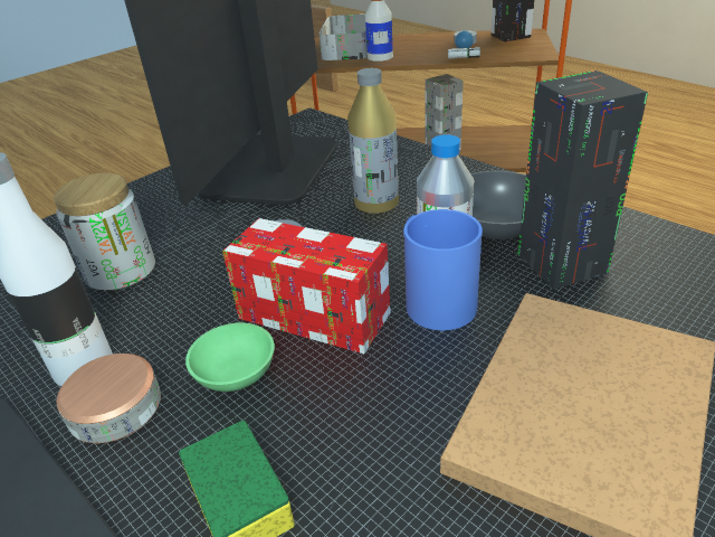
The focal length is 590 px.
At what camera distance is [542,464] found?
0.456 m

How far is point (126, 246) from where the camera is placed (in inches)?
27.12

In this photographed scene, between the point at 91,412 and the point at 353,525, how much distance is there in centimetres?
24.6

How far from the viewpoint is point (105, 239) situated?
26.37 inches

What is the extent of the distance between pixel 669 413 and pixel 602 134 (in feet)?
0.844

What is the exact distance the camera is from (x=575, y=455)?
46.0 cm

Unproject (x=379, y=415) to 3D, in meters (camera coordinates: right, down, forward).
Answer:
(0.020, 0.132, 0.533)

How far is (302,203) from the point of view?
85.8 centimetres

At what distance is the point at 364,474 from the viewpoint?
484 mm

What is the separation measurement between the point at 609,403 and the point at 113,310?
531 millimetres

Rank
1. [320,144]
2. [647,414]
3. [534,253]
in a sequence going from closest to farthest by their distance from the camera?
1. [647,414]
2. [534,253]
3. [320,144]

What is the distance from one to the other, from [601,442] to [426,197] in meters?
0.300

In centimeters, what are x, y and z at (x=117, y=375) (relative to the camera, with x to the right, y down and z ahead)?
(-22.1, 9.8, 54.8)

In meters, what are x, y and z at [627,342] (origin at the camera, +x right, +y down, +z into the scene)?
(0.252, 0.069, 0.555)

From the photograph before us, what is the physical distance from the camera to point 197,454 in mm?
466

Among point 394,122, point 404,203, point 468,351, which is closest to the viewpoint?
point 468,351

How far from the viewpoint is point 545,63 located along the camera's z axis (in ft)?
4.264

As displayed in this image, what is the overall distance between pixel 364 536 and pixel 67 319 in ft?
1.083

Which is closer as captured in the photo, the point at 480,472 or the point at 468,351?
the point at 480,472

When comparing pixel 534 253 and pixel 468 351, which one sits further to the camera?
pixel 534 253

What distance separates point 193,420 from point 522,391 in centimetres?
29.6

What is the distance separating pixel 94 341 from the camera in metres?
0.581

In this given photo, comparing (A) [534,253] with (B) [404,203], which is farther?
(B) [404,203]
